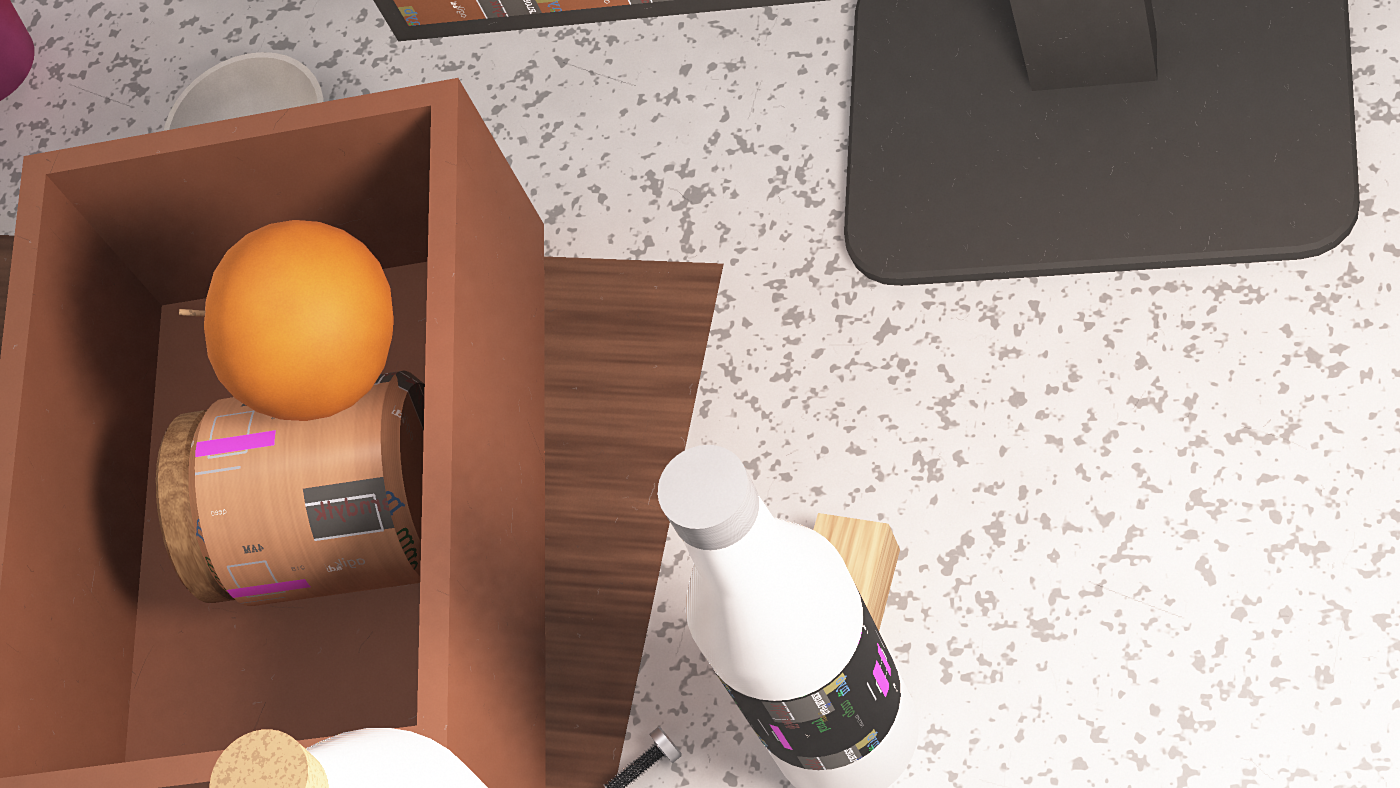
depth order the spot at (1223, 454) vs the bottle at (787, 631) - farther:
The spot at (1223, 454)
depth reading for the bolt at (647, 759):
102.0cm
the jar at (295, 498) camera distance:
102.9cm
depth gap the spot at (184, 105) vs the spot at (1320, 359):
19.5cm
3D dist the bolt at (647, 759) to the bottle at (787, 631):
17.2cm
